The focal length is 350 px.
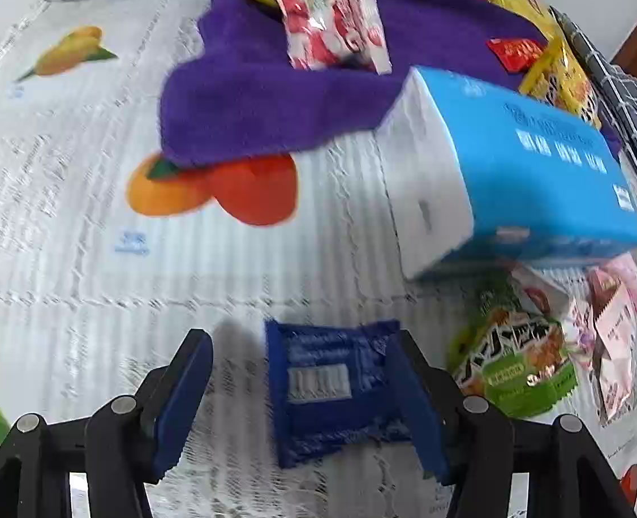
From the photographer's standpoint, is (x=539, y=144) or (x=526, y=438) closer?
(x=526, y=438)

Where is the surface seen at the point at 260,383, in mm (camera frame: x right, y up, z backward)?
(-22, -48, -126)

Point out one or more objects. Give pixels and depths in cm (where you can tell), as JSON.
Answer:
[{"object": "green packet", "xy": [515, 364], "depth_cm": 10.6}, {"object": "pink packet", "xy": [616, 336]}, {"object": "red-and-white packet", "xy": [334, 25], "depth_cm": 17.6}, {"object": "fruit-print tablecloth", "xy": [51, 223], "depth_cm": 13.1}, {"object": "blue tissue pack", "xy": [520, 172], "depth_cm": 11.9}, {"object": "blue packet", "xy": [334, 393], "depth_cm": 11.6}]

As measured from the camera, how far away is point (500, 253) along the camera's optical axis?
12.9 cm

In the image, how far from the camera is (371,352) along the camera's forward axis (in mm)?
124

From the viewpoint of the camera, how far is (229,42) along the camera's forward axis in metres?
0.150

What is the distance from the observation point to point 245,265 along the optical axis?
14.5cm

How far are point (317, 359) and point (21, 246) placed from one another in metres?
0.148

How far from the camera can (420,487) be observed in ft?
0.375

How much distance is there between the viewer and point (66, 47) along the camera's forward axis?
0.585ft

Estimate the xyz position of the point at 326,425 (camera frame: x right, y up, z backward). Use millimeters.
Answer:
(3, -57, -111)

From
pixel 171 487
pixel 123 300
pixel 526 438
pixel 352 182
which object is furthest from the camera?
pixel 352 182

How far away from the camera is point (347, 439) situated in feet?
0.361

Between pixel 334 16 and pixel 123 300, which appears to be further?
pixel 334 16

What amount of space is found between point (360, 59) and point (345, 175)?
0.088 meters

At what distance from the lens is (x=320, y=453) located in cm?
10.8

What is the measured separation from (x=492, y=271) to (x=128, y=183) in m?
0.181

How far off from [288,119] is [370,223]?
6.4 centimetres
